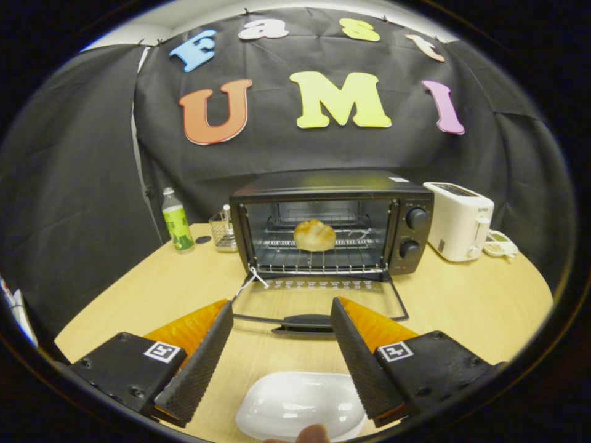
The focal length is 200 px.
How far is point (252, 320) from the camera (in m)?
0.289
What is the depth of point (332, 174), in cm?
41.8
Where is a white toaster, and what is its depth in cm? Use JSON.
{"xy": [450, 220], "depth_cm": 31.7}
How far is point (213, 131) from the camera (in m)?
0.649
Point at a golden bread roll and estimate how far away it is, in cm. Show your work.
Pixel: (314, 234)
Endpoints: (293, 235), (335, 235)
Span in the image = 335 − 293 = 42 px
Real span ≈ 7.3 cm
Depth = focal length × real span ÷ span in the image = 200 × 7.3 ÷ 42 = 34.8 cm
